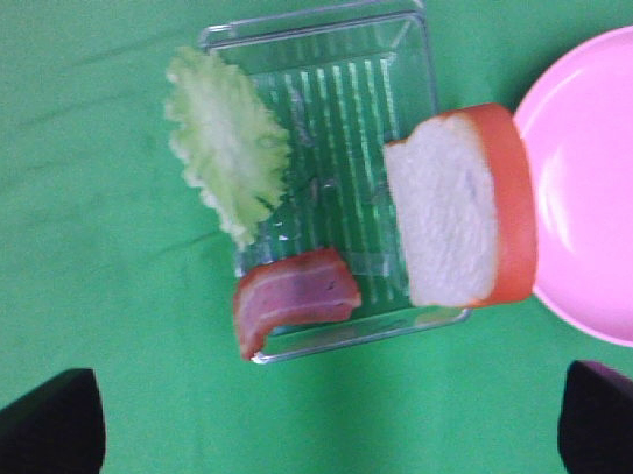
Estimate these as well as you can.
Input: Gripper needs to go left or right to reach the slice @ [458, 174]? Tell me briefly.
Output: The answer is right.
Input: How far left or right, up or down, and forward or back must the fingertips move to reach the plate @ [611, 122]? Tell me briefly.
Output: 0.193 meters right, 0.017 meters up and 0.292 meters forward, gripper frame.
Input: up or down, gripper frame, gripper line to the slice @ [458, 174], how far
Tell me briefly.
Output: Shift 0.010 meters up to line up.
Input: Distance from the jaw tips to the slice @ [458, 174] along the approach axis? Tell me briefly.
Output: About 0.169 meters, forward only.
